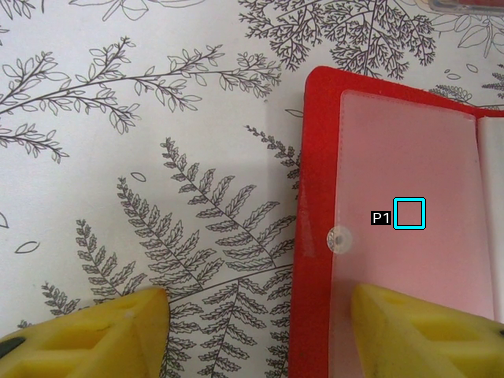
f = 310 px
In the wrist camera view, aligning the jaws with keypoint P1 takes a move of five centimetres to the right and two centimetres up.
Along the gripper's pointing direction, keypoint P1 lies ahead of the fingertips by two centimetres.
